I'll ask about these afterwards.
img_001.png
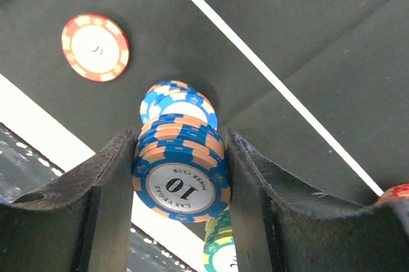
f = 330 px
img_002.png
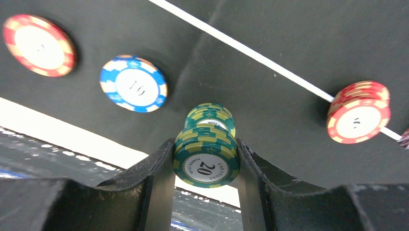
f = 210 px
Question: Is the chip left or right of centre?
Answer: left

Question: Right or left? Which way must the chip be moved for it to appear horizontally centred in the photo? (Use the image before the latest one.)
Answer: right

